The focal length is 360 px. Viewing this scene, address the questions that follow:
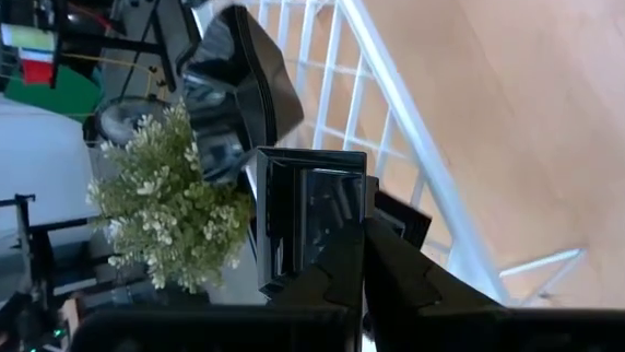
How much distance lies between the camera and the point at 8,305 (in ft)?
8.354

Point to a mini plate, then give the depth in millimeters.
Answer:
(304,225), 126 millimeters

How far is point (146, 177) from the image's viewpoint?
1.088 feet

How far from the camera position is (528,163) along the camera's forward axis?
25.8 cm

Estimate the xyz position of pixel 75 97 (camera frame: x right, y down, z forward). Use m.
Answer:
(-2.184, -0.722, 3.352)

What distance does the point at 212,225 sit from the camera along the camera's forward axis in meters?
0.343

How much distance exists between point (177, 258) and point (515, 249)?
0.980 feet

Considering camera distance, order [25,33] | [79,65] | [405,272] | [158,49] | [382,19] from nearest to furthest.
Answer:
[405,272] → [382,19] → [25,33] → [158,49] → [79,65]

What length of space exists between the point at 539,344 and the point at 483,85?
0.285 meters

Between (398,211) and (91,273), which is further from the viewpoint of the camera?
(91,273)

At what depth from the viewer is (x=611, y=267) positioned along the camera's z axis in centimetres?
22.5

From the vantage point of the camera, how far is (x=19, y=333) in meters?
2.543

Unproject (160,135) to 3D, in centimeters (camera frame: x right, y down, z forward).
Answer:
(-14.7, -4.0, 34.9)

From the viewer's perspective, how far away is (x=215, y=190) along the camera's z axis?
341mm

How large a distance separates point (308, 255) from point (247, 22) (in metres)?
0.134

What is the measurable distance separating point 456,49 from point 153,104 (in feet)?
8.485

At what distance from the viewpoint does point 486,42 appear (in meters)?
0.273

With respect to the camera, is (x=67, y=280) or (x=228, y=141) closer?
(x=228, y=141)
